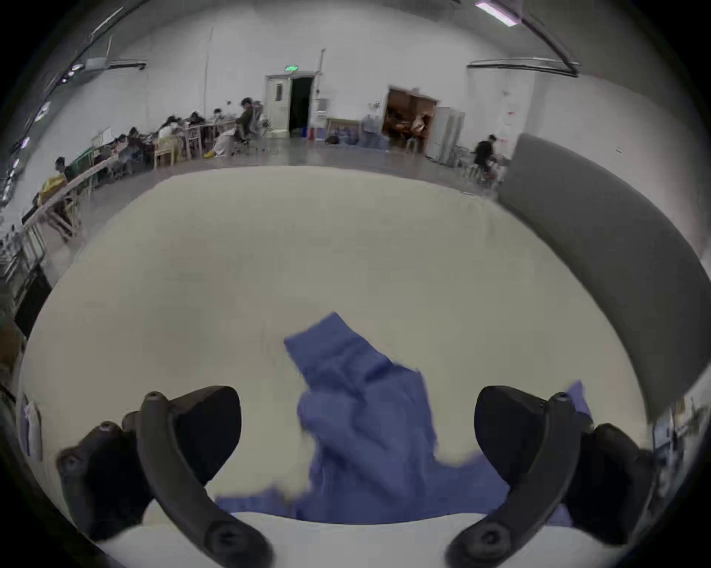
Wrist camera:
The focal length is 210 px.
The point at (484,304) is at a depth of 0.315 meters.
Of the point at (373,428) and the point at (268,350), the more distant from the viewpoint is the point at (268,350).
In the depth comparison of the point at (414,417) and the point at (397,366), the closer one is the point at (414,417).
